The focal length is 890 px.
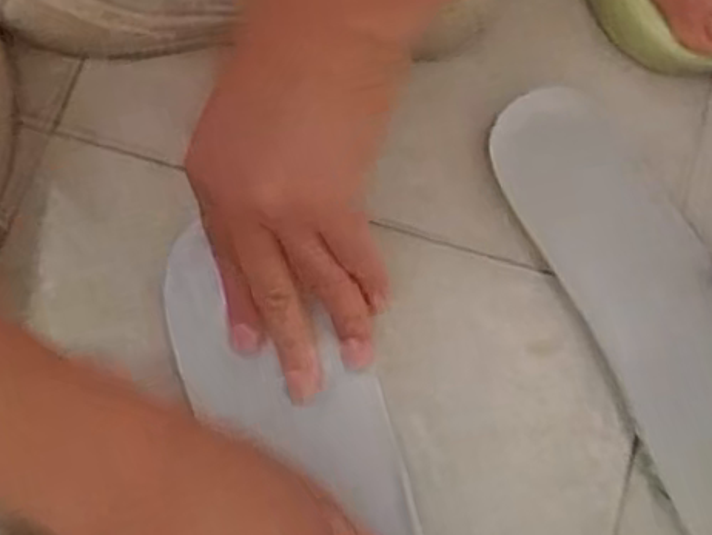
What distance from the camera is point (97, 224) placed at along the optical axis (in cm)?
42.2

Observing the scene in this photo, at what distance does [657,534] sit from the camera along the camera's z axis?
15.00 inches

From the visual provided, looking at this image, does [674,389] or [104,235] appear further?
[104,235]

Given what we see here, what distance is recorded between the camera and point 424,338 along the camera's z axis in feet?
1.323

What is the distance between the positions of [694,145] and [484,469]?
17.9 centimetres

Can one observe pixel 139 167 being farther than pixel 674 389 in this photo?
Yes

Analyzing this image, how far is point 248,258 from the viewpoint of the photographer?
14.49 inches

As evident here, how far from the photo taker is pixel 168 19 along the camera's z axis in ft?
1.274

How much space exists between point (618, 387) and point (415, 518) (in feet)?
0.338

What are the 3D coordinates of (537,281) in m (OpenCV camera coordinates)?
(0.084, 0.006, 0.409)

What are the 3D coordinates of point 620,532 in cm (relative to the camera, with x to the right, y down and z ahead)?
(11.4, 11.2, 38.5)

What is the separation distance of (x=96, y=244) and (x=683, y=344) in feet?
0.879

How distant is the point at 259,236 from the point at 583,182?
0.152m

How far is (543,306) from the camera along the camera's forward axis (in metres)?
0.406

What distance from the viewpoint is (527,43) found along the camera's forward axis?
1.385ft

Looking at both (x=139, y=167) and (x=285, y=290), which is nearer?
(x=285, y=290)

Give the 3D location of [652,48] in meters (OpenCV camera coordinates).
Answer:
(0.140, -0.103, 0.404)

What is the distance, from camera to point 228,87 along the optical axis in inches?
13.54

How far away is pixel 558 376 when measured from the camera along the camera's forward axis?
397mm

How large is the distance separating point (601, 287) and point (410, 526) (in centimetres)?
13.0

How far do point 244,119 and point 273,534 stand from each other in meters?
0.149
